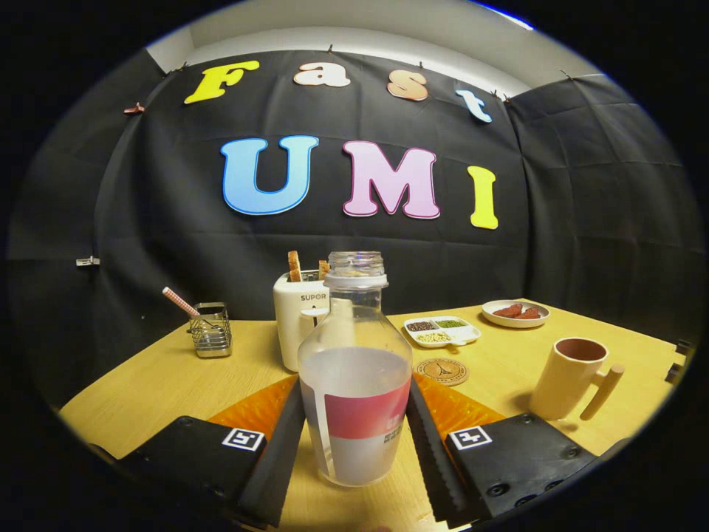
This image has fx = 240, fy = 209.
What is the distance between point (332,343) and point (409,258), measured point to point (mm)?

685 mm.

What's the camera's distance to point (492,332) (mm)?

467 mm.

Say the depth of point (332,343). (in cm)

10.4 cm.

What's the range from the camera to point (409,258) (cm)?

76.0 cm.

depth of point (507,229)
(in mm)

883 mm.

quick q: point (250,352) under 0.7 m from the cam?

Yes.

